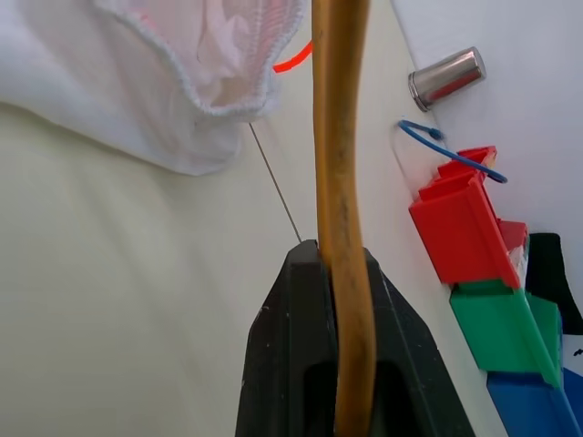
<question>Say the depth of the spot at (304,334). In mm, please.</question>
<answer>The depth at the spot at (304,334) is 60 millimetres.</answer>
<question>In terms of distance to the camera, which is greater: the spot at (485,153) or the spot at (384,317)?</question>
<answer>In terms of distance to the camera, between the spot at (485,153) and the spot at (384,317) the larger belongs to the spot at (485,153).</answer>
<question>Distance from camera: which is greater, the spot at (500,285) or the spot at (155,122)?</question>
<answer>Of the spot at (500,285) and the spot at (155,122), the one with the larger depth is the spot at (500,285).</answer>
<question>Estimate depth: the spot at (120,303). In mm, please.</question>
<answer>Along the camera's viewing axis, the spot at (120,303) is 149 millimetres out.</answer>
